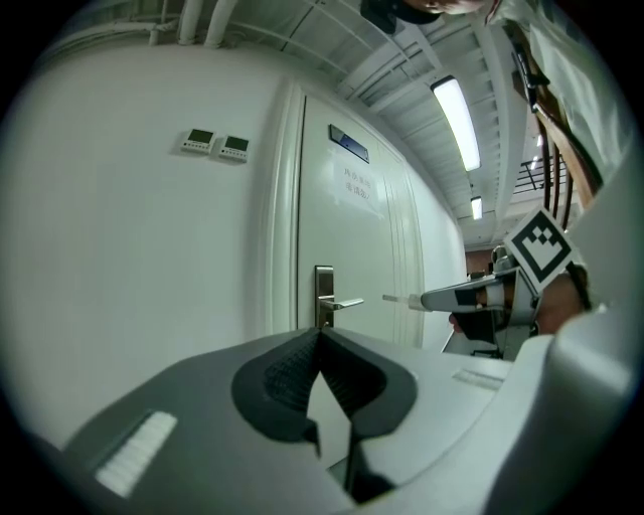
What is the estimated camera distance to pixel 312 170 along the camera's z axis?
50.4 centimetres

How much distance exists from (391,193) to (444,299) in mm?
863

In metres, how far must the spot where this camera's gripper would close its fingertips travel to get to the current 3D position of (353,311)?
0.478

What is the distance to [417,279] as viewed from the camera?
0.912 metres

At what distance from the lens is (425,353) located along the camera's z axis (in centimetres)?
6.1

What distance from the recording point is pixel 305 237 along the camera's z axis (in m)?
0.461

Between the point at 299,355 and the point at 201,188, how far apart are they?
1.402 ft

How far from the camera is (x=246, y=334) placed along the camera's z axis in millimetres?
334

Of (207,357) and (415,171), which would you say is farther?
(415,171)

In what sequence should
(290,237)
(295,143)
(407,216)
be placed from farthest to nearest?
(407,216)
(295,143)
(290,237)

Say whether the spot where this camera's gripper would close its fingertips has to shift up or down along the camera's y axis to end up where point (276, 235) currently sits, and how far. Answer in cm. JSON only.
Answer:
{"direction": "up", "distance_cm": 11.1}

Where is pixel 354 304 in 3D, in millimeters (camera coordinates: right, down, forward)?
(110, 149, 464)

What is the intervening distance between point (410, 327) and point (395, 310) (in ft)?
0.793

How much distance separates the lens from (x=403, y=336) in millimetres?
759

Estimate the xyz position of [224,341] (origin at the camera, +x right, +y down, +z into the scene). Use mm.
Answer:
(-228, 202, 304)

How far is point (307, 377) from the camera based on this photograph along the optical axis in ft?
0.276

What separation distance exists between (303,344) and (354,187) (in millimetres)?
674

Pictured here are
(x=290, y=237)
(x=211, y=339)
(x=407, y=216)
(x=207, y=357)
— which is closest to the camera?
(x=207, y=357)

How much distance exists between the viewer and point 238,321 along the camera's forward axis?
1.083ft

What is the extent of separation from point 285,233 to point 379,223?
49.5cm

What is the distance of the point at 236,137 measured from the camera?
350 mm

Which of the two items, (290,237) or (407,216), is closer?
(290,237)

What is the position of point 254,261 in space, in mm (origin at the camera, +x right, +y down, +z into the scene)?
(-167, 9, 369)

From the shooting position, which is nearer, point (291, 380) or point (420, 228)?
point (291, 380)

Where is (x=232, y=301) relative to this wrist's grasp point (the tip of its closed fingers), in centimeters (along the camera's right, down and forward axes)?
(-21.6, 5.2, 21.9)

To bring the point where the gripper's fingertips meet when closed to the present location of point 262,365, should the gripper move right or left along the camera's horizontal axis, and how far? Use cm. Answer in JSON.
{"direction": "left", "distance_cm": 3.4}

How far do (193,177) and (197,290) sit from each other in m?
0.279
